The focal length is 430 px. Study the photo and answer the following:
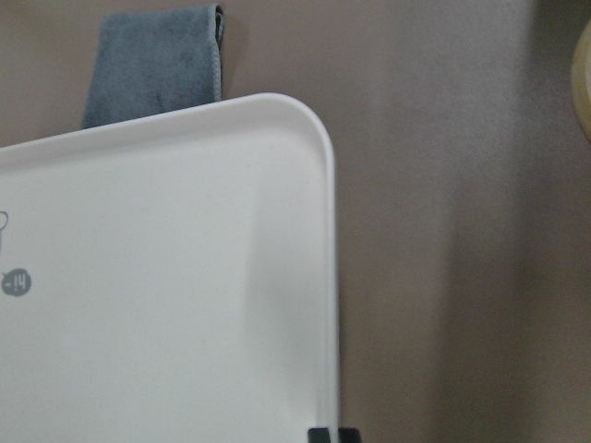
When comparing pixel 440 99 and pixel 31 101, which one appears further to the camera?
pixel 31 101

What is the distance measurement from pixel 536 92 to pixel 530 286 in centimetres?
12.3

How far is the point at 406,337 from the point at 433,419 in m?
0.050

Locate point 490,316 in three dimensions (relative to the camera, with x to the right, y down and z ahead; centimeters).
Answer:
(11.9, 5.9, 26.1)

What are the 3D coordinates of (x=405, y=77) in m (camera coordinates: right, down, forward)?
(0.077, -0.101, 0.301)

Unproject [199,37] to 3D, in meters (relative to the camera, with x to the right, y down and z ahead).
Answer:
(-0.078, -0.148, 0.345)

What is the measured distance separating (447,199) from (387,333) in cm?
9.6

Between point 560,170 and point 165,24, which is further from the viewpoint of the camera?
point 165,24

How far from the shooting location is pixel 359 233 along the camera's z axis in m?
0.294

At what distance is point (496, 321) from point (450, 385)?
48 mm

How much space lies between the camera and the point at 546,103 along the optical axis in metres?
0.270

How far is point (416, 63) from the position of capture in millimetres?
300

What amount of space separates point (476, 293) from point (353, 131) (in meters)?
0.136

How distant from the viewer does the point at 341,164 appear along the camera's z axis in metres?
0.305

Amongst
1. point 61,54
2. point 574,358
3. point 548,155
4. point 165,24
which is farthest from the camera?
point 61,54

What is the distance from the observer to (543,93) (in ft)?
0.889

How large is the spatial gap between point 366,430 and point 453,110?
0.218 m

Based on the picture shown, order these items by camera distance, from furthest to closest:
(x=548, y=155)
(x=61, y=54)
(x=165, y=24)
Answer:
(x=61, y=54) → (x=165, y=24) → (x=548, y=155)

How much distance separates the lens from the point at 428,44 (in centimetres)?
29.9

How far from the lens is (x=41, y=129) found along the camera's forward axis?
40.3 cm

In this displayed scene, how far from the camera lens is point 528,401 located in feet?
0.812

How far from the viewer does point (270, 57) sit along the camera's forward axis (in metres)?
0.335
